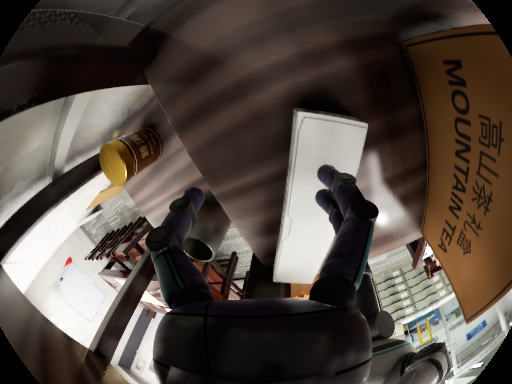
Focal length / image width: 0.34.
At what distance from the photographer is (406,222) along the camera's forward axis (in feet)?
0.47

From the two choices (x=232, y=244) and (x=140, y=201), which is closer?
(x=140, y=201)

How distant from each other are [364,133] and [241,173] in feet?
0.32

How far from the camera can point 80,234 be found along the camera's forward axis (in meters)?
2.59

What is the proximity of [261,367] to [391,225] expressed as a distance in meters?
0.20

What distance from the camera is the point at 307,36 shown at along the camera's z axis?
0.08 metres

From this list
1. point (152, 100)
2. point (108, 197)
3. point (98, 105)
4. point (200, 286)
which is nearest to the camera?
point (200, 286)

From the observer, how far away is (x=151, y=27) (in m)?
0.08

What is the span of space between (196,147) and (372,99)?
0.14m

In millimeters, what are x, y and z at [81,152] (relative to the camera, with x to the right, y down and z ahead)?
(-429, -97, 266)

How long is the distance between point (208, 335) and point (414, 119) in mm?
177

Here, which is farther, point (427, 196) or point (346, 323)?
point (427, 196)

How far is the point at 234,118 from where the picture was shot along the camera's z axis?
0.391ft

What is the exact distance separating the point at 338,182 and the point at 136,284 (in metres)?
0.46

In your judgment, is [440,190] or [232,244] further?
[232,244]

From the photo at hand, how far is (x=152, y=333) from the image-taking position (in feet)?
9.56

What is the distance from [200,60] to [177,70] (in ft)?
0.07

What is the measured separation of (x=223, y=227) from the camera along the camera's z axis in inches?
13.40

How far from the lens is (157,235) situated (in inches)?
2.43

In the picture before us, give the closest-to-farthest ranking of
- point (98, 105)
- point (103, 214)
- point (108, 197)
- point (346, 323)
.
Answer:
point (346, 323), point (98, 105), point (108, 197), point (103, 214)

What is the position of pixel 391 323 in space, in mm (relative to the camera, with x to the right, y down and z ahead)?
(382, 371, 282)

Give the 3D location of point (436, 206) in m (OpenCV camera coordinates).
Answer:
(0.175, 0.014, 0.103)

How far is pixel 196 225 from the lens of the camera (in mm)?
307
